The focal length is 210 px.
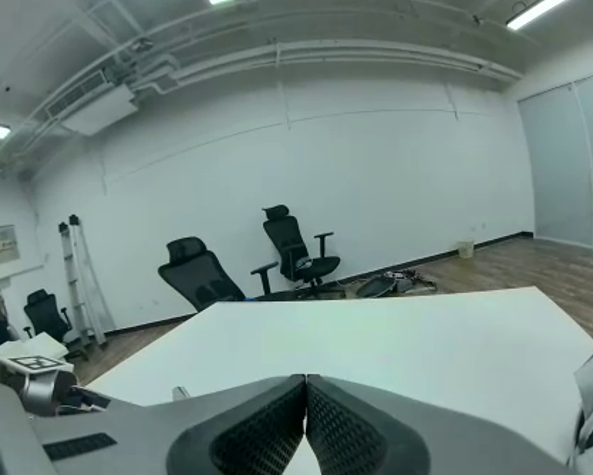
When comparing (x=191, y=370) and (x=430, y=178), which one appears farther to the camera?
(x=430, y=178)

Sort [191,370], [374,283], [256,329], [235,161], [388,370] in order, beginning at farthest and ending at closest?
1. [235,161]
2. [374,283]
3. [256,329]
4. [191,370]
5. [388,370]

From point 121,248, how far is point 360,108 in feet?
11.63

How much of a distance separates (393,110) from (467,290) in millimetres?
2338

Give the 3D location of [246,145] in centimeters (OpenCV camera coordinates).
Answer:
(-58.4, -108.5, 245.6)

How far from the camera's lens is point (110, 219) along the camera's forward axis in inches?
95.10

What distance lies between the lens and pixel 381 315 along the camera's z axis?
15.83 inches

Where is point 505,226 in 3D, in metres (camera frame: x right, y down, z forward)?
(3.370, -0.296, 2.638)

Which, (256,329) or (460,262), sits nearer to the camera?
(256,329)

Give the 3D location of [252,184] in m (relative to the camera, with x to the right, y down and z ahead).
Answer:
(-0.513, -0.627, 2.493)

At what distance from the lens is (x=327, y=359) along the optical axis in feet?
1.03

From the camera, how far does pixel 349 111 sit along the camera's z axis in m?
2.47

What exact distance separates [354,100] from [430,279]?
234.4cm

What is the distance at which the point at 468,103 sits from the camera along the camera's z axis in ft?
8.17

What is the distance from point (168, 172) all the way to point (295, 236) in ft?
5.70

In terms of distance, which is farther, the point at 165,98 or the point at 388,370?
the point at 165,98

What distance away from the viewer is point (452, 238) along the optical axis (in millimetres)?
2641

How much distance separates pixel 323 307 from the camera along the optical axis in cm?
49.5

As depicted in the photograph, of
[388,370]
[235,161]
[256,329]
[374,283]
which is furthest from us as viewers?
[235,161]

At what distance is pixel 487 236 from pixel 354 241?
222.1 centimetres

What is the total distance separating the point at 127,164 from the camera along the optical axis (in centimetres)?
237.3

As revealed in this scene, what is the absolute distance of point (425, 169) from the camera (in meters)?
2.55

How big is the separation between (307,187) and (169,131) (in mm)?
1844
